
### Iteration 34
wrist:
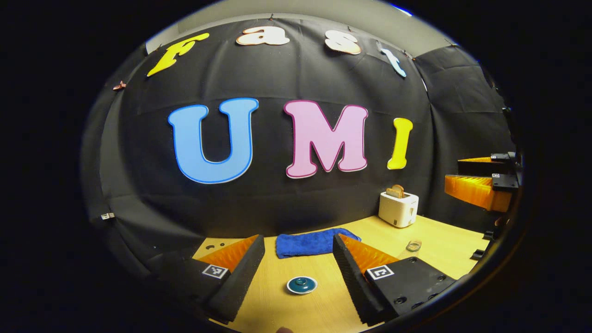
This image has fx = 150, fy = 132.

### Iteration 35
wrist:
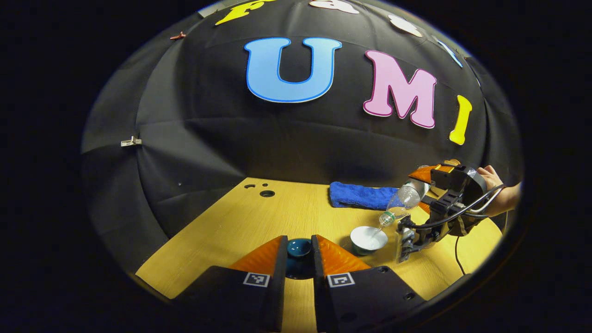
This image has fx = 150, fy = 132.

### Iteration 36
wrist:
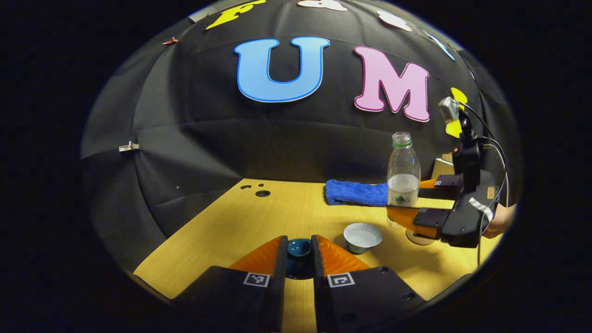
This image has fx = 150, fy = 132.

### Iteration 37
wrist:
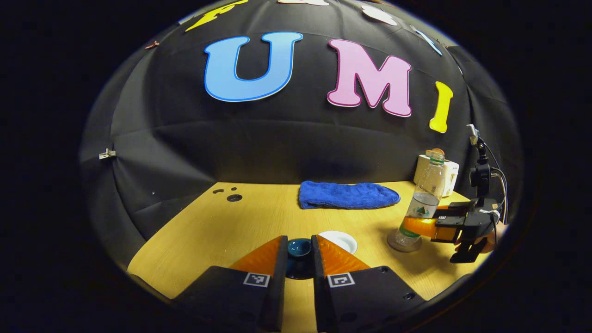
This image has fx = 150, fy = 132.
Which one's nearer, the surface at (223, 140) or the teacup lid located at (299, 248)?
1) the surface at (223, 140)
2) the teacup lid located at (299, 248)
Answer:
2)
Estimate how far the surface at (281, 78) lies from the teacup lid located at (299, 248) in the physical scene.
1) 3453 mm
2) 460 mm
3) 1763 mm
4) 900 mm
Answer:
2)
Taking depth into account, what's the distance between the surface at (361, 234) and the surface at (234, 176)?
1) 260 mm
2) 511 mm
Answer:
2)
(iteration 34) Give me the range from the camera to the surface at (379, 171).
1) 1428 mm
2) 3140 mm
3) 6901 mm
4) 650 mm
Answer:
4)
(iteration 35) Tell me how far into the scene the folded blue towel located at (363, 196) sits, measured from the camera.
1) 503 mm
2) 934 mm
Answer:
1)
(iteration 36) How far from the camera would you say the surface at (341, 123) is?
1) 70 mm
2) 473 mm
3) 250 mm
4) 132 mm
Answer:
2)
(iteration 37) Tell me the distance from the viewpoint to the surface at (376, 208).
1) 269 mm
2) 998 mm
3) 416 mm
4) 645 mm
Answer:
3)
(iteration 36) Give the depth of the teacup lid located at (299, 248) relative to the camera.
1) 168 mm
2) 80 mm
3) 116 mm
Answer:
3)
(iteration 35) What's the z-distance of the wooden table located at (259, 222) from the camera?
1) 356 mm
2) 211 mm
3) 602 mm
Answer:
1)
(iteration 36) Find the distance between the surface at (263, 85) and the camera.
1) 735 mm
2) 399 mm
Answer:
2)
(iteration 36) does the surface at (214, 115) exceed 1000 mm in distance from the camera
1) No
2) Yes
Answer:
1)
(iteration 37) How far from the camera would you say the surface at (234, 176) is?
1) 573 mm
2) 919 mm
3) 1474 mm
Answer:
1)
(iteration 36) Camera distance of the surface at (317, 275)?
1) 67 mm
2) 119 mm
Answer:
1)
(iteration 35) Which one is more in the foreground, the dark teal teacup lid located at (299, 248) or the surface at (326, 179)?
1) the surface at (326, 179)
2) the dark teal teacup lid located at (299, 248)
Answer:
2)
